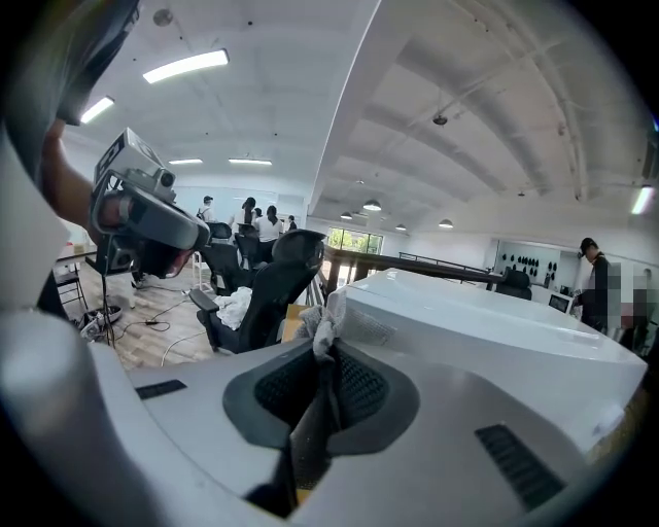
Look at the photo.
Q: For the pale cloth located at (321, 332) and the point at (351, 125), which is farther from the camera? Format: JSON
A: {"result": "point at (351, 125)"}
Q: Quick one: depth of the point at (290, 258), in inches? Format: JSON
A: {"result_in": 26.6}
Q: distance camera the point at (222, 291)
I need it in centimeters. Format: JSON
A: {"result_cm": 149.8}
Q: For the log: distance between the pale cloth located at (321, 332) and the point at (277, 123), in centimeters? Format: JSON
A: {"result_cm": 441.9}
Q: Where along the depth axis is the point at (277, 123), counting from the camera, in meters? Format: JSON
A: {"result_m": 2.803}
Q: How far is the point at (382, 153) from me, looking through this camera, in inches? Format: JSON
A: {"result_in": 138.3}
